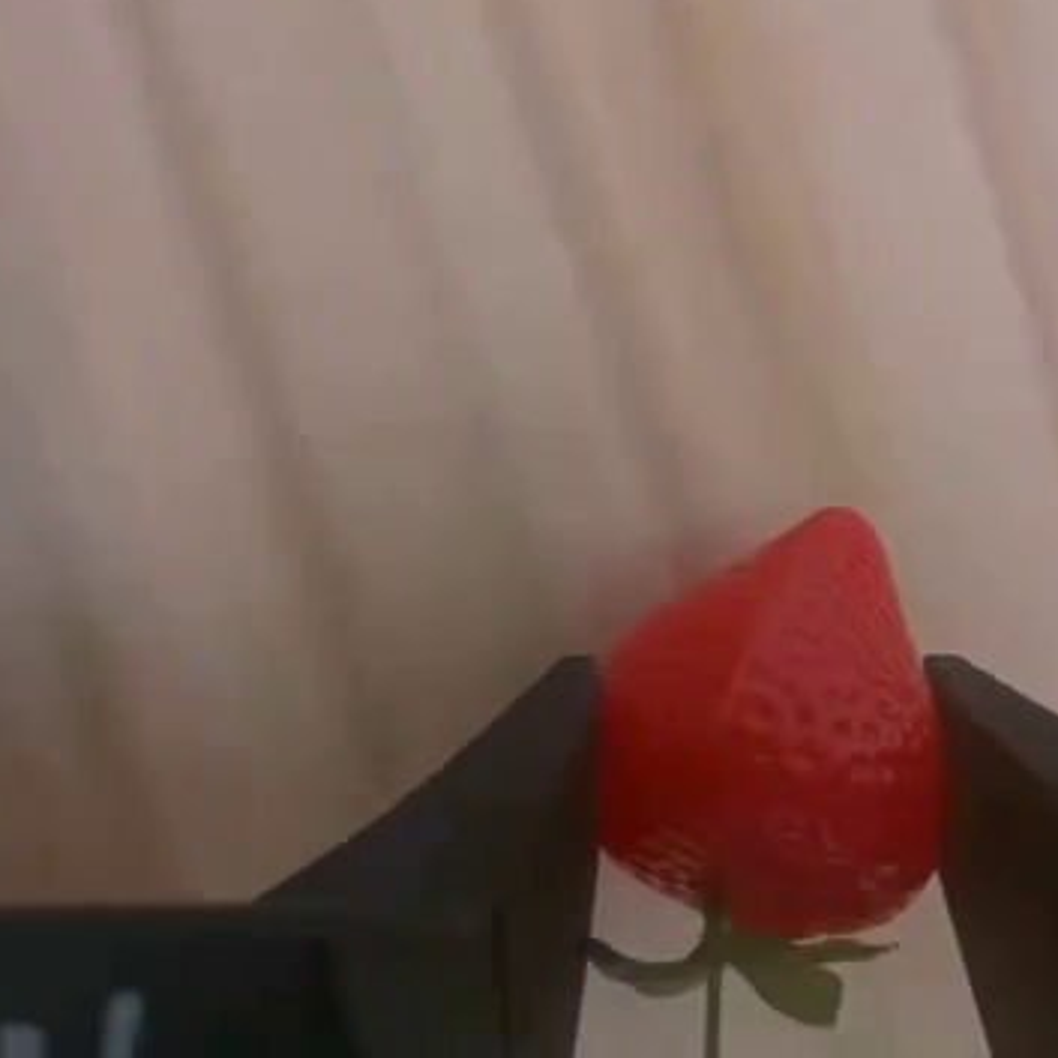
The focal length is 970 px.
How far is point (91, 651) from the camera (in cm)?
9.7
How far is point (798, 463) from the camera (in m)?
0.119
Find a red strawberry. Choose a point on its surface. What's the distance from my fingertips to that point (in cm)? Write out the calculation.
Where the fingertips would meet: pixel (772, 688), depth ≈ 10.9 cm
Red strawberry: pixel (774, 762), depth ≈ 8.7 cm
Forward = object depth - fingertip depth = 8.7 - 10.9 = -2.2 cm
Right of the fingertips ≈ -0.2 cm
Down from the fingertips ≈ 0.3 cm
Straight-line distance = √(forward² + right² + down²) = √((-2.2)² + (-0.2)² + 0.3²) = 2.2 cm
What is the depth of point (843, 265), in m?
0.120
